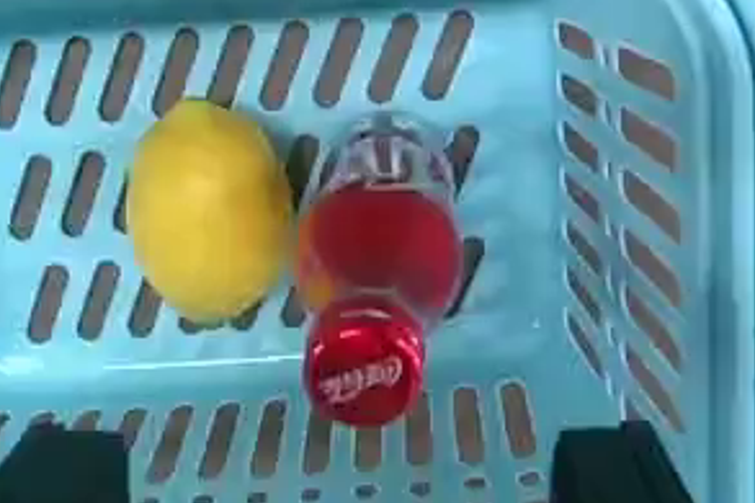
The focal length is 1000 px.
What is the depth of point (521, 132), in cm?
40.5
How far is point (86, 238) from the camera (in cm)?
41.5
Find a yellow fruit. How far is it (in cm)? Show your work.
Position in the image: (210, 205)
Endpoints: (172, 107), (244, 311)
Apparent span = sqrt((244 - 172)**2 + (311 - 107)**2) = 216 px
Physical span ~ 8.0 cm
Depth = focal length * physical span / apparent span = 1000 * 8.0 / 216 = 37.0 cm
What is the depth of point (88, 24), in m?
0.396
